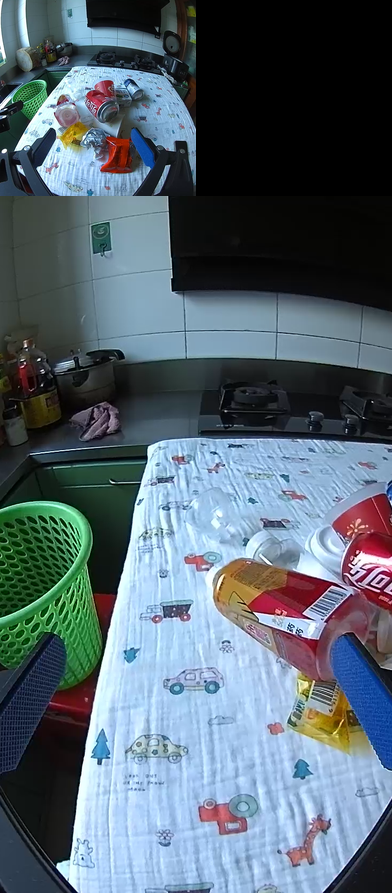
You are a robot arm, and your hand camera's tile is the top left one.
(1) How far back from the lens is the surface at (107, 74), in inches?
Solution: About 23.6 in.
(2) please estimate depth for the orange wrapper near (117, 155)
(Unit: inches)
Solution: Roughly 7.3 in from the viewpoint.
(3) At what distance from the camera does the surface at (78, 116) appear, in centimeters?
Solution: I'd estimate 24.6 cm.
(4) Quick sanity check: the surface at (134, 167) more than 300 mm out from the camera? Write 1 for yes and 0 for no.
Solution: 0
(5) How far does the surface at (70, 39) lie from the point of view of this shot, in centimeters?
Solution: I'd say 105.9 cm.
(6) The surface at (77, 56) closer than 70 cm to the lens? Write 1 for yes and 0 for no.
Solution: 0
